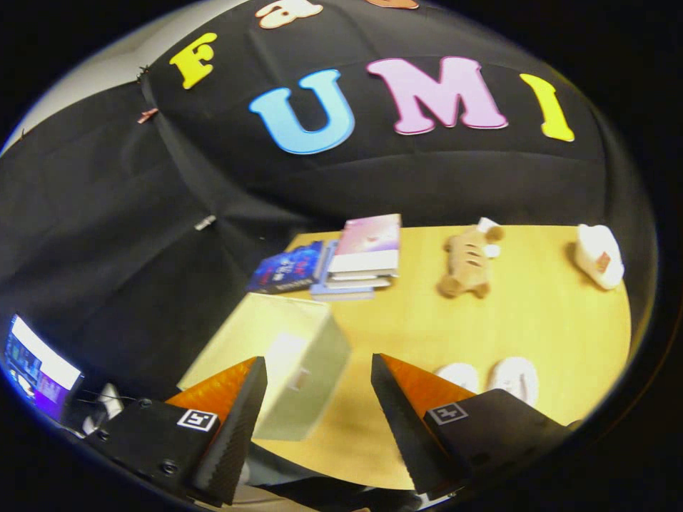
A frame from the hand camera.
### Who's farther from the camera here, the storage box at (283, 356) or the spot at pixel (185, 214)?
The spot at pixel (185, 214), I'd say.

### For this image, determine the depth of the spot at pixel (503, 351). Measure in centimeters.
I'd estimate 33.0 cm.

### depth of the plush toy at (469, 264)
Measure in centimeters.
46.2 cm or so.

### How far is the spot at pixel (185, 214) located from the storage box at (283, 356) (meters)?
Roughly 0.818 m in a straight line.

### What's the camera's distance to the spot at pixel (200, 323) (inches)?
It's roughly 32.6 in from the lens.

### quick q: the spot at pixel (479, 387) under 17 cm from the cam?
No

